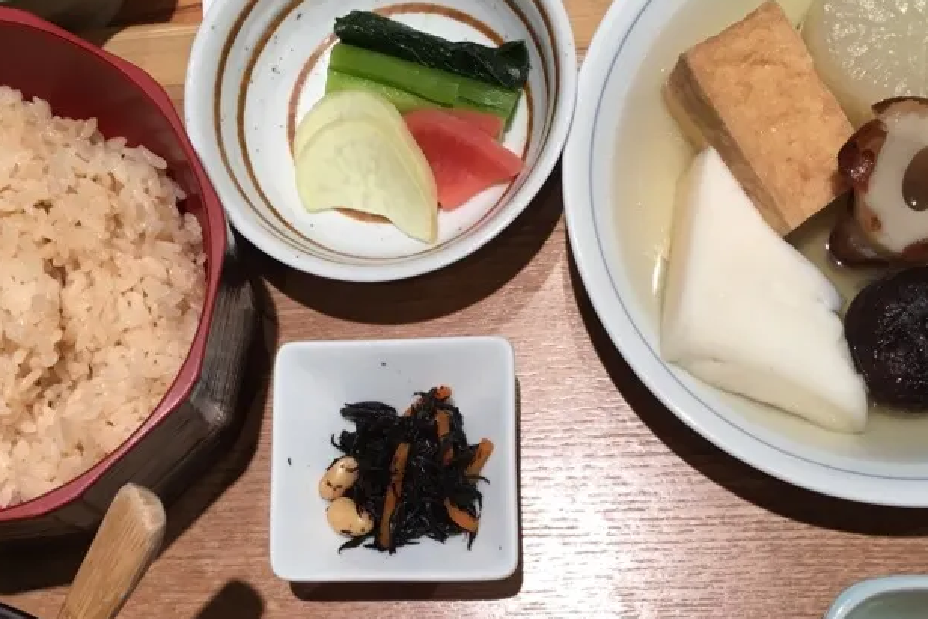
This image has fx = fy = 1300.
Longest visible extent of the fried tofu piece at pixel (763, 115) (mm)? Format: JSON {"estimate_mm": 68}
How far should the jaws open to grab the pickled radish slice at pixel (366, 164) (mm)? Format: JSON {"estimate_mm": 45}
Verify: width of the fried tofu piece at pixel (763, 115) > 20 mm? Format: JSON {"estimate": true}
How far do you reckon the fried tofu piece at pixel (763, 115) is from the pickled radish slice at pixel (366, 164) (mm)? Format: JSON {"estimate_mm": 136}
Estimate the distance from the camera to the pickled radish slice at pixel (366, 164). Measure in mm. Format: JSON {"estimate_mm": 453}
